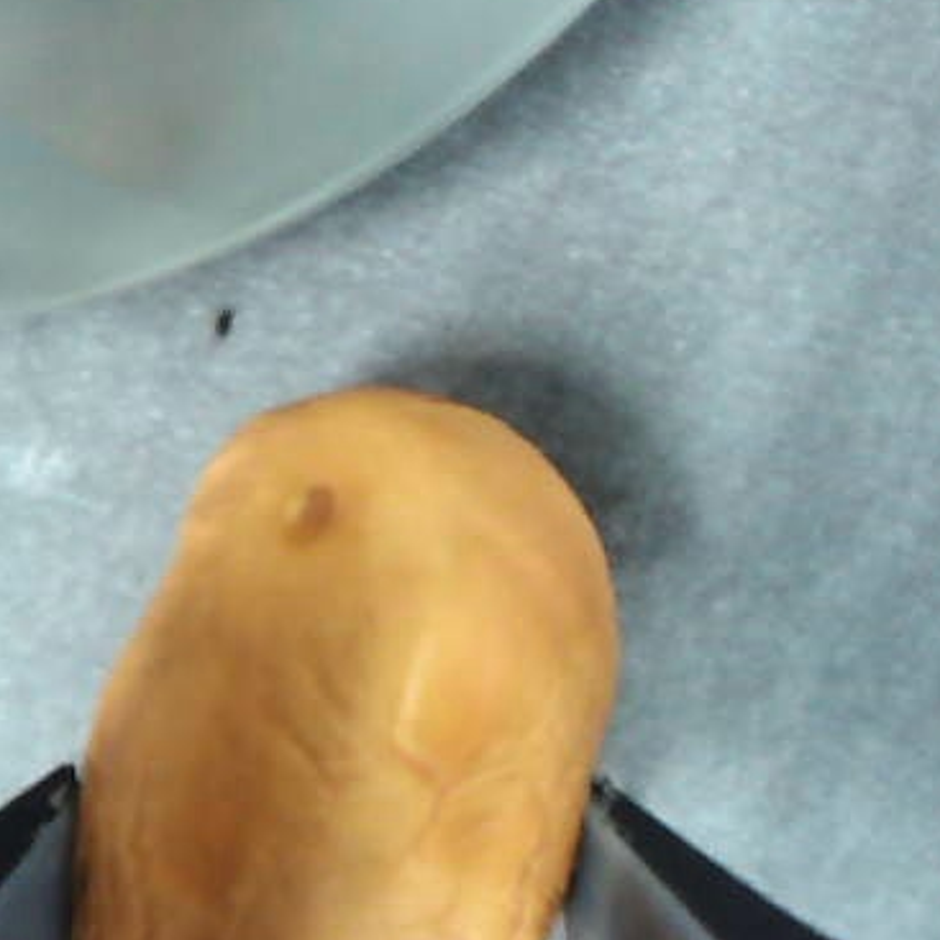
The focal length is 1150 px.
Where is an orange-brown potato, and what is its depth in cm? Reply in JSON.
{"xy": [344, 782], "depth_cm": 10.1}
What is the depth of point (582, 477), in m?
0.16
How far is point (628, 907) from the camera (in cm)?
10.8
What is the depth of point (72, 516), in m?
0.17
